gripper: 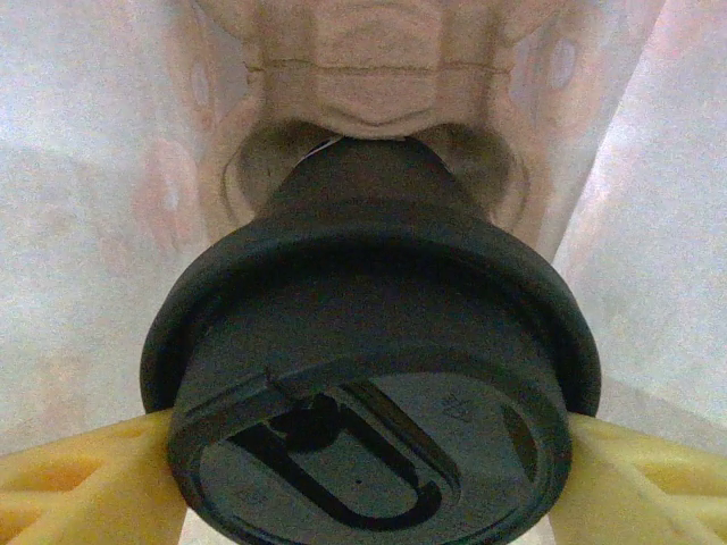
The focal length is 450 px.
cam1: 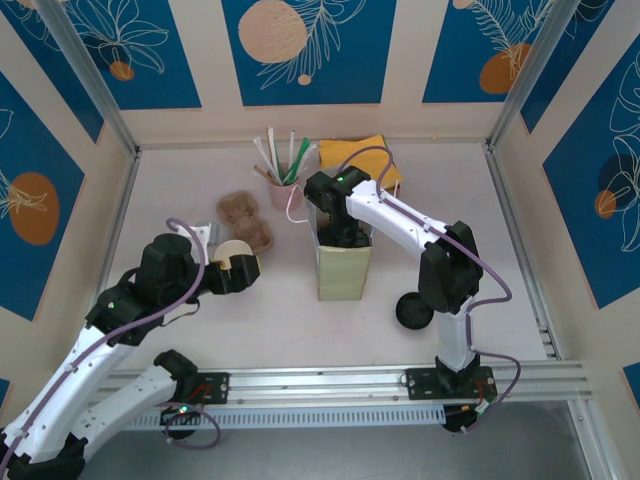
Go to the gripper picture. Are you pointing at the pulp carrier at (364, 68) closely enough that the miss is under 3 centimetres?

no

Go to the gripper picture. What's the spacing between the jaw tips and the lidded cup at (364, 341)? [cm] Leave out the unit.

4.0

